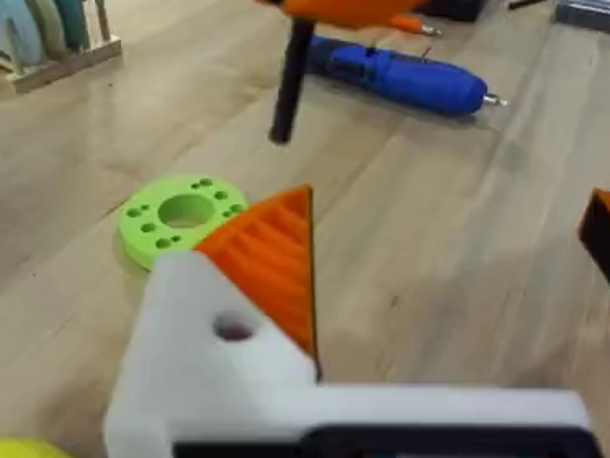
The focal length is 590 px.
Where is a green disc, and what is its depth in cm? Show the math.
Pixel: (183, 205)
Endpoints: (123, 238), (232, 186)
Apparent span = sqrt((232 - 123)^2 + (238 - 186)^2) = 121 px
Physical span: about 8.5 cm
Distance = focal length * physical span / apparent span = 590 * 8.5 / 121 = 41.4 cm
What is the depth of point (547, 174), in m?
0.505
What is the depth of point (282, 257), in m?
0.159
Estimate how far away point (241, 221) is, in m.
0.169
